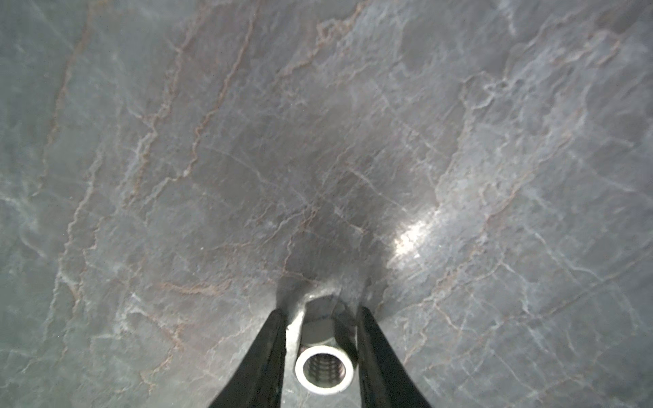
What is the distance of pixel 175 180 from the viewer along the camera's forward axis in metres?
0.086

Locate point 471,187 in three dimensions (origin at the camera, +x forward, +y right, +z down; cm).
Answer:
(8.1, 5.3, -0.3)

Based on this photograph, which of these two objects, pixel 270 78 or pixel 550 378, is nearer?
pixel 270 78

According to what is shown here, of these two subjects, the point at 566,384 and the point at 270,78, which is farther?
the point at 566,384

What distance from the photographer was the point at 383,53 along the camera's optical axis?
0.238 feet

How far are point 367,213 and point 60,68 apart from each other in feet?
0.385

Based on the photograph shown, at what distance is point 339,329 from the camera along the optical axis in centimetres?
9.1

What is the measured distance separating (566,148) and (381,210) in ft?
0.210

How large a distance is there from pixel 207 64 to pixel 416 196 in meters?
0.084

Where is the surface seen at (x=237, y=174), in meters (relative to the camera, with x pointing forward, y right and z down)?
(0.084, -0.031, -0.007)

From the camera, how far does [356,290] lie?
0.094 metres

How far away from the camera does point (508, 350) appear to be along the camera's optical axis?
97 mm

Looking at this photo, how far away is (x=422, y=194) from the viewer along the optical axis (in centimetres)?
8.3

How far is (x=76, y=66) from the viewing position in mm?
78

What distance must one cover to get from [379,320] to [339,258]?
0.032m

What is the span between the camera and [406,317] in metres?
0.096
